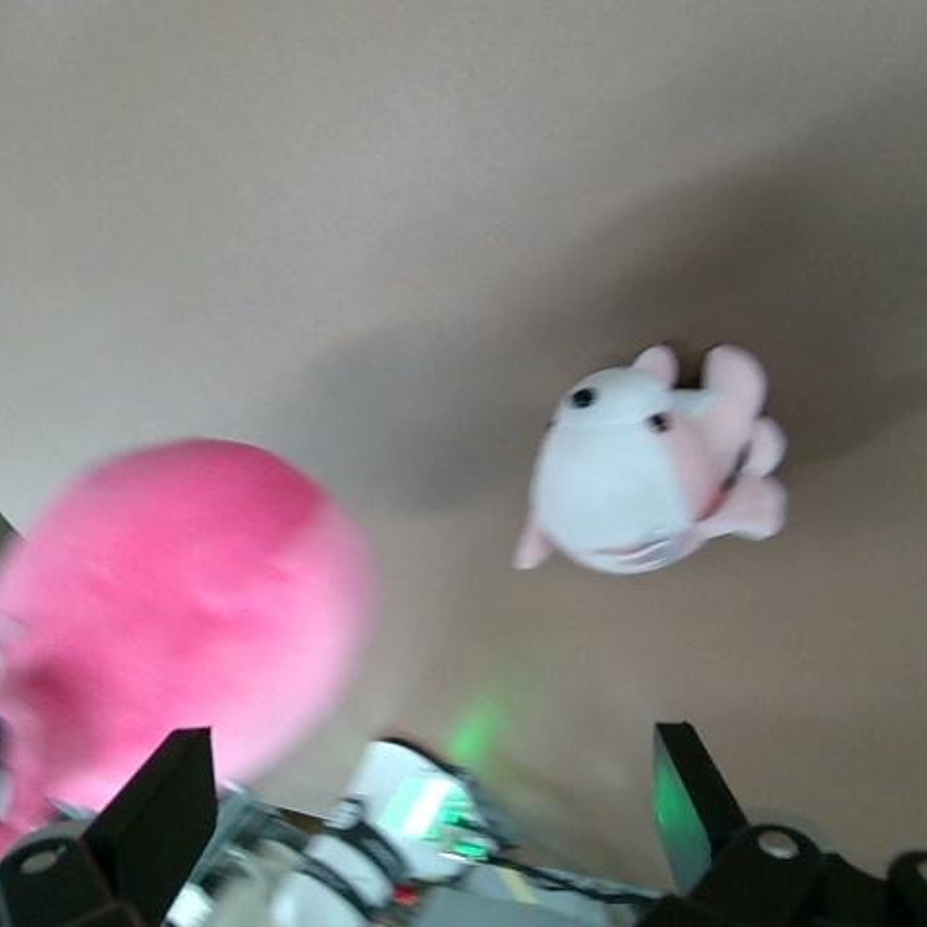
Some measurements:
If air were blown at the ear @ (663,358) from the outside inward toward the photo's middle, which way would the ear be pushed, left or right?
left

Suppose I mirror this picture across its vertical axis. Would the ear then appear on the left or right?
left

